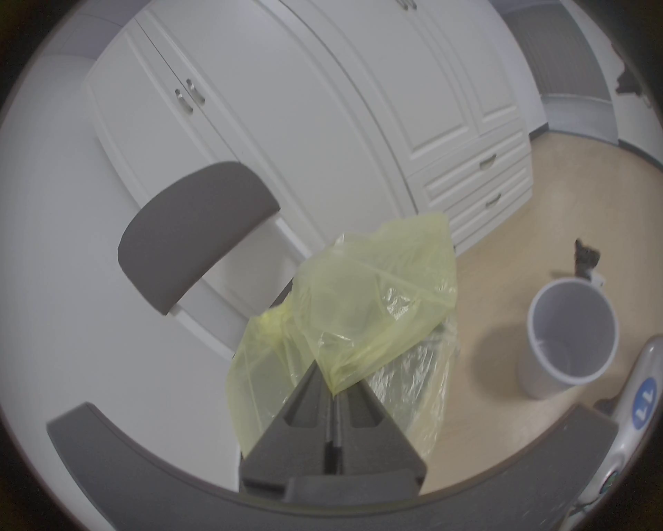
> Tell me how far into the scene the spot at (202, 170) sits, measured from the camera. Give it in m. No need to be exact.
approximately 0.34 m
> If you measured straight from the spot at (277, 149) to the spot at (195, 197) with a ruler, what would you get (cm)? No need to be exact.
approximately 26 cm
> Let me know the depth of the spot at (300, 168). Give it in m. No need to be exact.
approximately 0.48 m
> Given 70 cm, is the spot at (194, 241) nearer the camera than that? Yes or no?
yes
